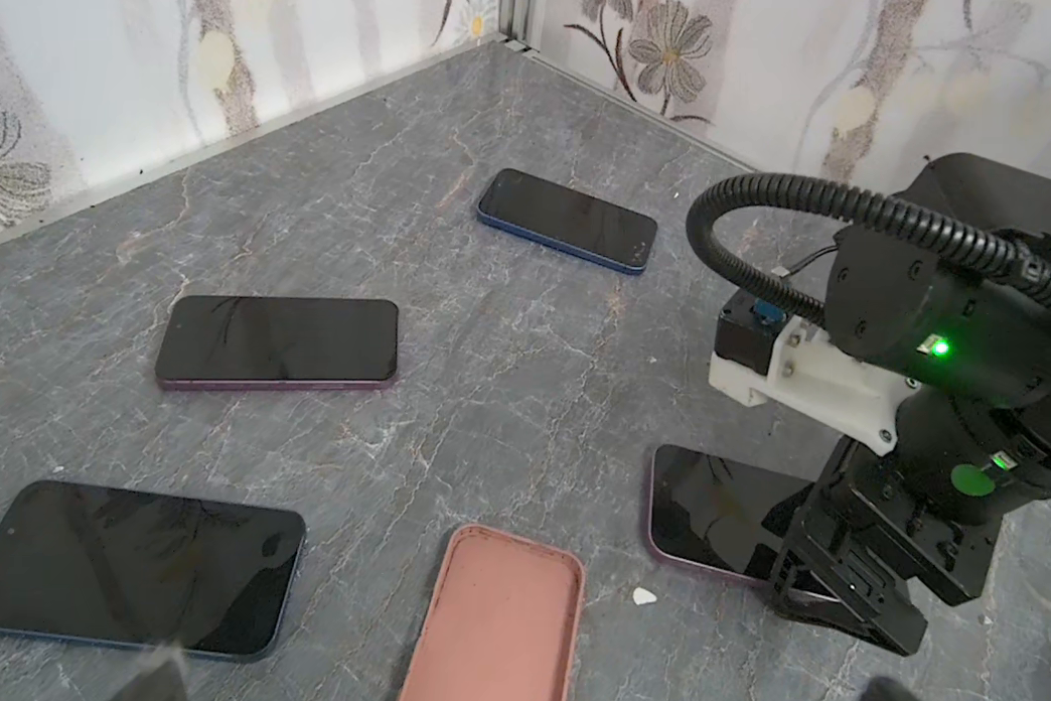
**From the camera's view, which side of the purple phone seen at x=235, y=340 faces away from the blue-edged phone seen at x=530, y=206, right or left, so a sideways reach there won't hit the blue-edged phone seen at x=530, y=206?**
left

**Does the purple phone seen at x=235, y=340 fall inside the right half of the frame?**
no

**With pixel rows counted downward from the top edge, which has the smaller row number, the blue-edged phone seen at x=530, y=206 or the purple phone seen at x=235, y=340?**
the blue-edged phone

